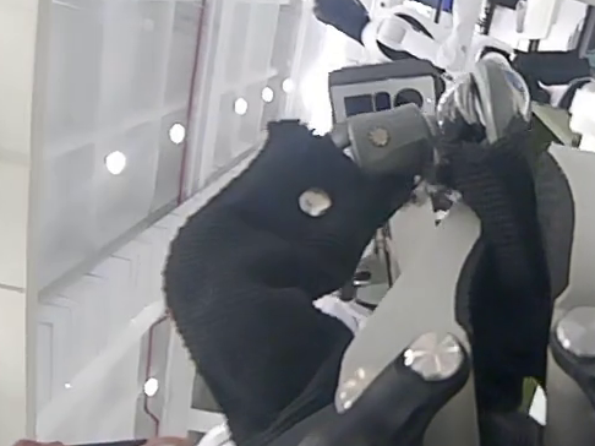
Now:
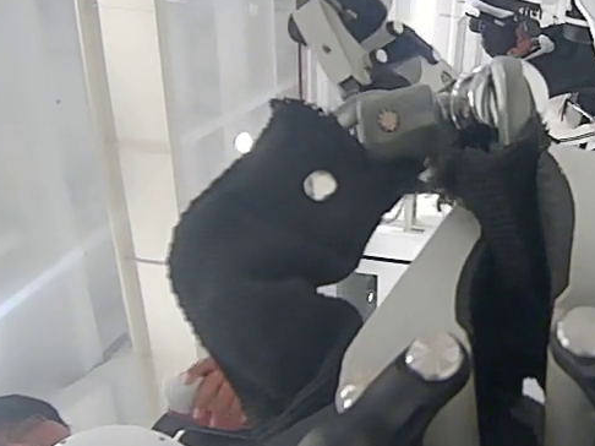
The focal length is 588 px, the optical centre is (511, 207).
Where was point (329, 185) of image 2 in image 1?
moved
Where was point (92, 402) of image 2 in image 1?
out of view
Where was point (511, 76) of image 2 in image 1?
moved
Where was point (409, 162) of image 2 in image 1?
moved
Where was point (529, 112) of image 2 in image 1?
moved
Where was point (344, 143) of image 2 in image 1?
moved
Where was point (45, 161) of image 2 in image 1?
out of view
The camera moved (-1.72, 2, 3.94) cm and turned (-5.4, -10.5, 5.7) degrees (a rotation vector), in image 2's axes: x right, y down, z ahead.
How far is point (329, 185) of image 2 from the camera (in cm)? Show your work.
Same point in image 1: it moved, so can't triangulate
Depth by eye: about 11.9 cm
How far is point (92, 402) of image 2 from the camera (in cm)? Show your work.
Same point in image 1: out of view, so can't triangulate
Depth by eye: about 490.8 cm
